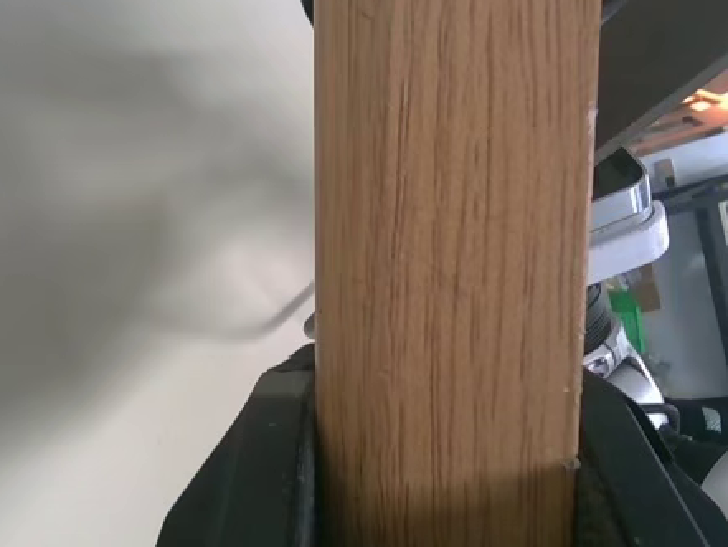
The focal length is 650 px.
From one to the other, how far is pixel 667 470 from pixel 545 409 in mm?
14

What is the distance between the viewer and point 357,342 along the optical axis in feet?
0.223

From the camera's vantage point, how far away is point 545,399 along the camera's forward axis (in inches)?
2.61

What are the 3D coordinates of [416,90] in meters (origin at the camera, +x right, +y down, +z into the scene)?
(0.005, -0.019, 0.067)

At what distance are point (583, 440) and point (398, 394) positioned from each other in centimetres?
2.1

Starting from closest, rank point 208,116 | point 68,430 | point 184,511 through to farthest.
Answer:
point 184,511
point 68,430
point 208,116

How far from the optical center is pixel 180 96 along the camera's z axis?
10.05 inches

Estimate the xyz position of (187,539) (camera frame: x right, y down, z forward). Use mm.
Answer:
(-17, 25, 59)

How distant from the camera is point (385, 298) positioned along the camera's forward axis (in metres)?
0.067

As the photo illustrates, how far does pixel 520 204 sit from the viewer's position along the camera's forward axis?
67 mm

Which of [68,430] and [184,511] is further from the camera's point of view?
[68,430]

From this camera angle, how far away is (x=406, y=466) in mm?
67

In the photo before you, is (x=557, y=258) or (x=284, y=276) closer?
(x=557, y=258)

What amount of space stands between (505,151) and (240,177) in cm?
22.2

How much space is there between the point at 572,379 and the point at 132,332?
157 millimetres

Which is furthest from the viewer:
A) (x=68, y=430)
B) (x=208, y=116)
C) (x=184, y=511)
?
(x=208, y=116)

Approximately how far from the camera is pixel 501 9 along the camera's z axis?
6.7 centimetres

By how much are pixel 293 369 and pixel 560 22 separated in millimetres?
52

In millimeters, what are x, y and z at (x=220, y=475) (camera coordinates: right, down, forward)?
(-15, 20, 65)

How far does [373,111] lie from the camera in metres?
0.068

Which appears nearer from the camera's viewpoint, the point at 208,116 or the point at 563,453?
the point at 563,453

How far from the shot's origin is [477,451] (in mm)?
67
